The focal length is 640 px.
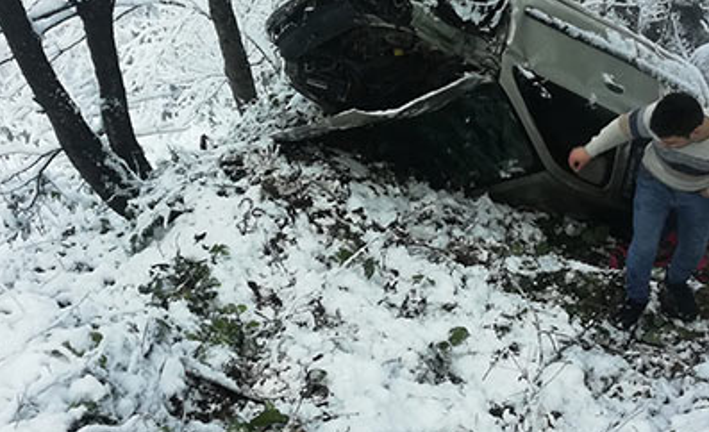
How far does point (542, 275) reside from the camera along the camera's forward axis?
13.4 ft

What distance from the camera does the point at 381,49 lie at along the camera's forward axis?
14.5ft

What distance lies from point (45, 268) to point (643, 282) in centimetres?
376

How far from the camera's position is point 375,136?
15.7 ft

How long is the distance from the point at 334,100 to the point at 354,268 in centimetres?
163

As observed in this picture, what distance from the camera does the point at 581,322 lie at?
3.74 m

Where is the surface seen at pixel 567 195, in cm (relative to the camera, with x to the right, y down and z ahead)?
(151, -15, 449)

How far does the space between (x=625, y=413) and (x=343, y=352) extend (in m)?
1.39

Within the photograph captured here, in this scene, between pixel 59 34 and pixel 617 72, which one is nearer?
pixel 617 72

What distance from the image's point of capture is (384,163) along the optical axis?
4.87 m

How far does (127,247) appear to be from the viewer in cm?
441

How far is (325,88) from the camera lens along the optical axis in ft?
15.9

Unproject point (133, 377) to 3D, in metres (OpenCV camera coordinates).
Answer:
(-0.89, 0.65, 2.64)

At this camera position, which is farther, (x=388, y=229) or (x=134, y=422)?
(x=388, y=229)

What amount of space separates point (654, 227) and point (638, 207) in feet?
0.49

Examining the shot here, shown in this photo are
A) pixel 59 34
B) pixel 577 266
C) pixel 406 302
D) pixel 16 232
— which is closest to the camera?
pixel 406 302

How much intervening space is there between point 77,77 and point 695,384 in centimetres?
1343

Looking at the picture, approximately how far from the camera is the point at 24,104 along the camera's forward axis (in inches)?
361

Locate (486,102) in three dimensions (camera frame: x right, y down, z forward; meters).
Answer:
(0.84, -0.72, 4.02)

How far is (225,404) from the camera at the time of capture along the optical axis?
2.85 m

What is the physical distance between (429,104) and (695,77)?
2.15 metres

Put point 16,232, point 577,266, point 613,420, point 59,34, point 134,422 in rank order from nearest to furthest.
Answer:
point 134,422 < point 613,420 < point 577,266 < point 16,232 < point 59,34

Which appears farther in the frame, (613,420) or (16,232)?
(16,232)
